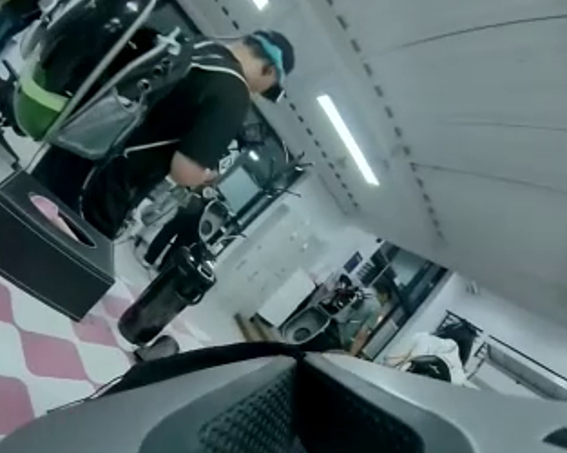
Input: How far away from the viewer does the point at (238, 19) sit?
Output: 311.1 centimeters.
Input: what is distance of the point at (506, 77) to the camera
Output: 135.4 centimeters.
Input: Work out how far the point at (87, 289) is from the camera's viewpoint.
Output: 34.9 centimeters.
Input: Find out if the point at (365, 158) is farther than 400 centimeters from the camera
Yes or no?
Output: No.
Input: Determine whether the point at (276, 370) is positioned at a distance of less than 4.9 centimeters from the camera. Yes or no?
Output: No.
